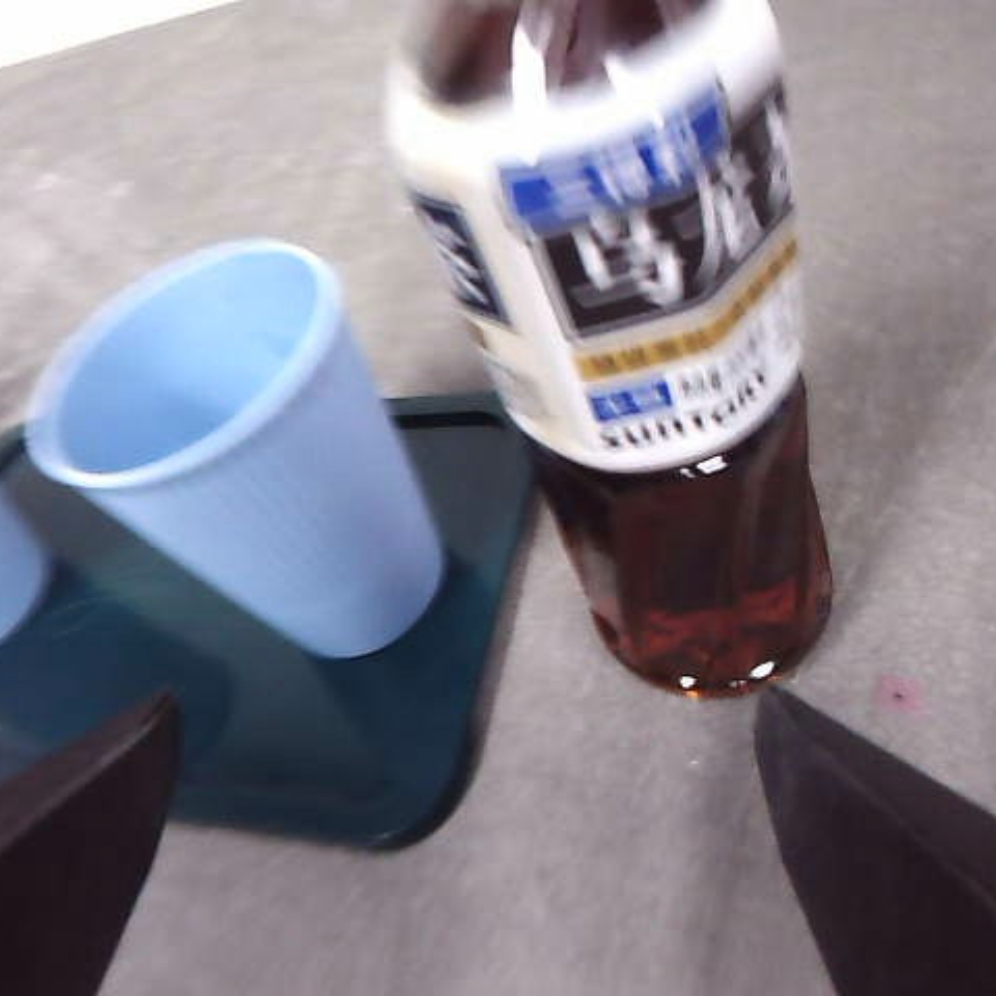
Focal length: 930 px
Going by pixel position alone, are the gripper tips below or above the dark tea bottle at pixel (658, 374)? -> below
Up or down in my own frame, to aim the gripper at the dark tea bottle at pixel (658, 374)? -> up
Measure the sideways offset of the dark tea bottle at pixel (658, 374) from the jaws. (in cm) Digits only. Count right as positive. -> 3.2
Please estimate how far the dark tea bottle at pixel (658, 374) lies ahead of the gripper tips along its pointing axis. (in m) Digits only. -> 0.051
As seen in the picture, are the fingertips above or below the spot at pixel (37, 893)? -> above
